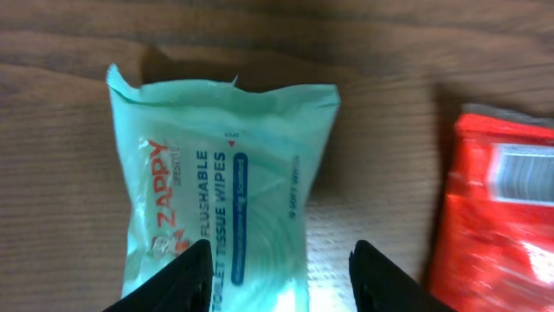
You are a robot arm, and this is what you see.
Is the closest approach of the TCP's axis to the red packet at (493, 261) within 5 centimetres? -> No.
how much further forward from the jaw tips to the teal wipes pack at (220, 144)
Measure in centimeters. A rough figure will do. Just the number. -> 3
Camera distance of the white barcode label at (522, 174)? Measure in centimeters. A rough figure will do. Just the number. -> 10
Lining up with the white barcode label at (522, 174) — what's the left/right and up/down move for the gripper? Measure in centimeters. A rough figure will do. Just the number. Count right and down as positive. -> (9, -2)
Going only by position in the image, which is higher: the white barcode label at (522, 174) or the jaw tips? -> The white barcode label at (522, 174).
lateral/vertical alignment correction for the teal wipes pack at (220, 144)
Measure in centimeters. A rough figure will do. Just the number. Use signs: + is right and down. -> (-2, -3)
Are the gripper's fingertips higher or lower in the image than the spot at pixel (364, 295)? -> Higher.
